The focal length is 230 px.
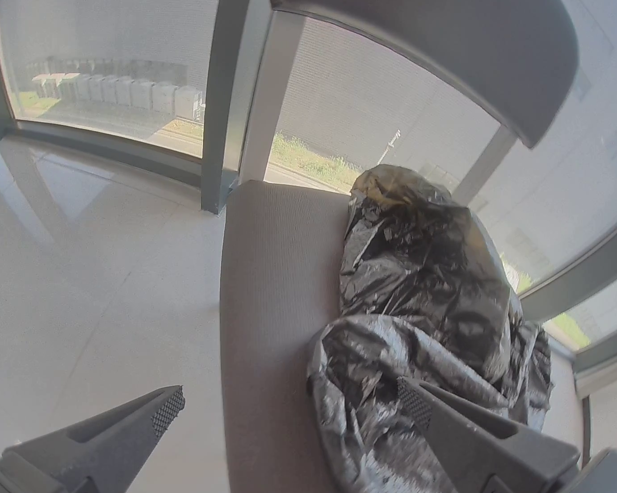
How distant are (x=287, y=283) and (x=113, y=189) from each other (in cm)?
84.7

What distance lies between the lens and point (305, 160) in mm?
716

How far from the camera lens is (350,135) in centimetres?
63.6

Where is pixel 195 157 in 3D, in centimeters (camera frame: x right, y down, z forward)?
(-40.7, -33.7, 76.5)

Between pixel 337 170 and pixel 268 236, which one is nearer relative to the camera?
pixel 268 236

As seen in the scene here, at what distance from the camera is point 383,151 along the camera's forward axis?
25.64 inches

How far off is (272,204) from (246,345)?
0.132 metres

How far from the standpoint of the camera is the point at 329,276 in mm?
187

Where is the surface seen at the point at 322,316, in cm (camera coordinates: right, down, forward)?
(1.1, 5.0, 16.3)

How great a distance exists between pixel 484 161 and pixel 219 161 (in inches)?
22.76

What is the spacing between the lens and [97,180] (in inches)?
24.93

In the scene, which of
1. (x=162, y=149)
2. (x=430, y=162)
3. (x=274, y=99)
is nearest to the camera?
(x=274, y=99)

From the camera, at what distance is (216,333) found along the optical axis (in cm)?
52.0

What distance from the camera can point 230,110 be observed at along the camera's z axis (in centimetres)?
46.6

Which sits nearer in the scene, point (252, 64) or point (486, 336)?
point (486, 336)

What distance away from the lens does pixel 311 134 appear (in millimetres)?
652

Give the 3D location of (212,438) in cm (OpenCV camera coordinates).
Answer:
(-20.2, 41.7, 37.3)

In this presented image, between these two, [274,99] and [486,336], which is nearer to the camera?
[486,336]

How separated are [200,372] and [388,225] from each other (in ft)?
1.667

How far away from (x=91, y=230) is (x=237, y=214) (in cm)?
67.5

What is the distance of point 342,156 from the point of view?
0.686m

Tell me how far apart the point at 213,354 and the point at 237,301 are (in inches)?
17.16

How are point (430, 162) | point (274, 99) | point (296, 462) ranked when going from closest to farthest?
point (296, 462)
point (274, 99)
point (430, 162)
